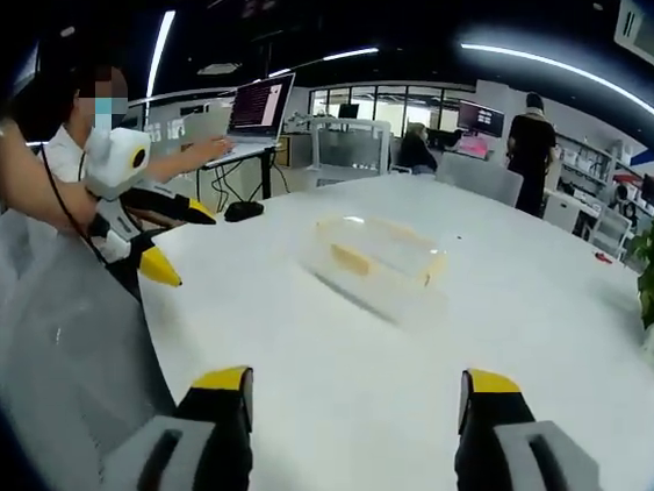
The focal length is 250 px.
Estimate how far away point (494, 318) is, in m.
0.30
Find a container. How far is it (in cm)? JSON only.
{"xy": [375, 262], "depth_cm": 27.7}
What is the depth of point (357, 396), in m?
0.20
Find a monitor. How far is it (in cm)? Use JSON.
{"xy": [475, 118], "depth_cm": 222.2}
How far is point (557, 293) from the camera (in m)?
0.34
